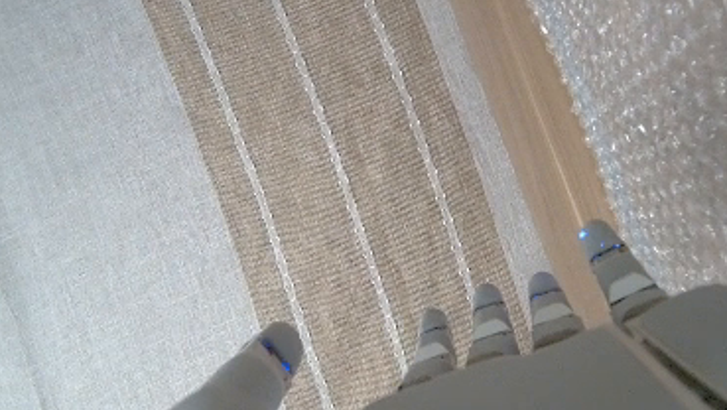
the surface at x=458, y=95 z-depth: 55.2 cm
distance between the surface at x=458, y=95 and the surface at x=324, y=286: 27.8 cm
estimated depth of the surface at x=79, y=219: 62.5 cm
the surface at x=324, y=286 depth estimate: 56.1 cm
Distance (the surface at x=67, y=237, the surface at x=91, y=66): 21.4 cm
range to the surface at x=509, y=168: 53.6 cm
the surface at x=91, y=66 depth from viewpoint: 63.6 cm
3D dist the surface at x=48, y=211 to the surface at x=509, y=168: 61.7 cm
